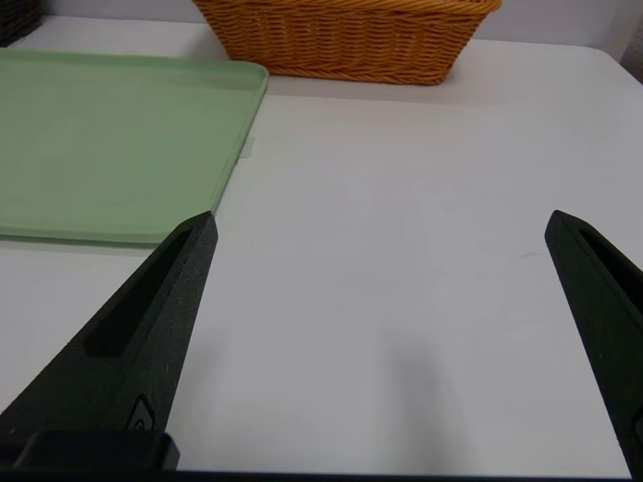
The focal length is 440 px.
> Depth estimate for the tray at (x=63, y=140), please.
approx. 35.3 cm
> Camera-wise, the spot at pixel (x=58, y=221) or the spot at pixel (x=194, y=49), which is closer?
the spot at pixel (x=58, y=221)
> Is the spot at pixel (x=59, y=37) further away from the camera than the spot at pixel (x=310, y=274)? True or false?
true
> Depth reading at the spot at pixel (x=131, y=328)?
approx. 8.6 cm
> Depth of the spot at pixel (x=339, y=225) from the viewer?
approx. 28.4 cm
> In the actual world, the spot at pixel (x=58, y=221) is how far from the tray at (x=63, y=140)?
approx. 10.5 cm
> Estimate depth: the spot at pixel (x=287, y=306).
approx. 23.5 cm
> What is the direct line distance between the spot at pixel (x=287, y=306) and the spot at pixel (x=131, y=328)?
approx. 15.2 cm
